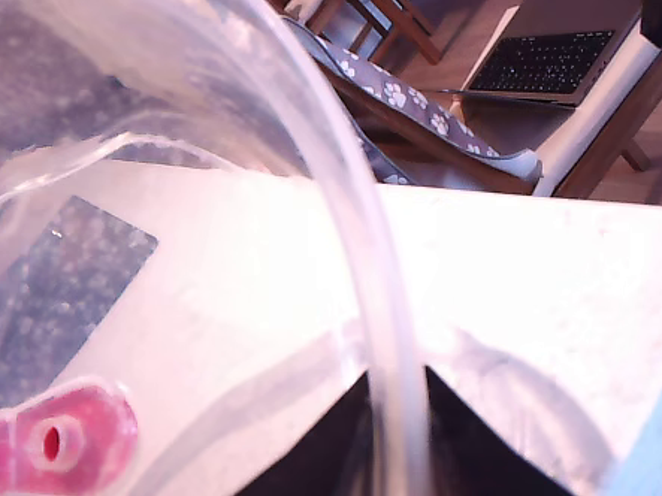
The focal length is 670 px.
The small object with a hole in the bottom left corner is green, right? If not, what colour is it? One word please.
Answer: Pink
How far does the laptop at pixel <568, 56> lie from the point of view of this shot (inches)?
Answer: Depth: 39.2 in.
What's the straight distance from point <635, 318> over to the laptop at pixel <568, 56> (inches)?
Answer: About 36.9 in.
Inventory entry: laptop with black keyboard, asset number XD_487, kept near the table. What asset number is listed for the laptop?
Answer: XD_487
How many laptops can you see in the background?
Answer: Just one
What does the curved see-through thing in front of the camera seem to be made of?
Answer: Clear plastic
